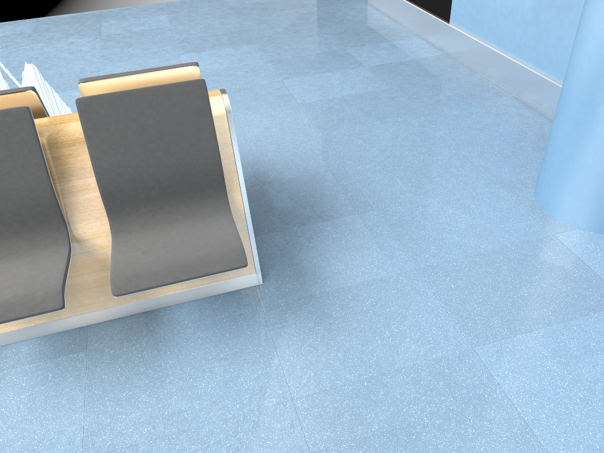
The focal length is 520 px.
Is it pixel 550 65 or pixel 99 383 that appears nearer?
pixel 99 383

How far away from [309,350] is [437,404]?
523mm

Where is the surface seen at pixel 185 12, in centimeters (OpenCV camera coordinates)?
(-136, -251, 612)

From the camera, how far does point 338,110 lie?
3823 mm

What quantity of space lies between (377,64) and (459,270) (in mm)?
2631

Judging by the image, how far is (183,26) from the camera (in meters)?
5.66

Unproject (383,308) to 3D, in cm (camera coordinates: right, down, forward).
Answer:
(35, 35, 224)

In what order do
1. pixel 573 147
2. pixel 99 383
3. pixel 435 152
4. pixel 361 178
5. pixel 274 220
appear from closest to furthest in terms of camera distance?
pixel 99 383, pixel 573 147, pixel 274 220, pixel 361 178, pixel 435 152

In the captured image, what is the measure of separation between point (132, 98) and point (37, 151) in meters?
0.40

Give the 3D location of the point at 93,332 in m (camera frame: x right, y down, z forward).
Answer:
(-0.88, 0.45, 2.22)

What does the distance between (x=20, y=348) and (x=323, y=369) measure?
1261 millimetres

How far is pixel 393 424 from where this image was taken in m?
1.81

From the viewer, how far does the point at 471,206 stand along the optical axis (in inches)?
110

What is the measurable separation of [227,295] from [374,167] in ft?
4.28

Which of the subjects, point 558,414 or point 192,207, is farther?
point 192,207

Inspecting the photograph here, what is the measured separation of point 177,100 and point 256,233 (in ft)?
2.90

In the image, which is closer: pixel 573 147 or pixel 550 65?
pixel 573 147

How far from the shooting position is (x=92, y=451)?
1787 millimetres

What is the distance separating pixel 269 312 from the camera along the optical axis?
88.8 inches

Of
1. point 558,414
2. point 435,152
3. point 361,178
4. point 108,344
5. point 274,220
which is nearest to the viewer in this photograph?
point 558,414

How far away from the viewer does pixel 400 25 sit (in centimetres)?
533

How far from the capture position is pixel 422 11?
4884mm

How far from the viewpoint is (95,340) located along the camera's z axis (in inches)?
86.0
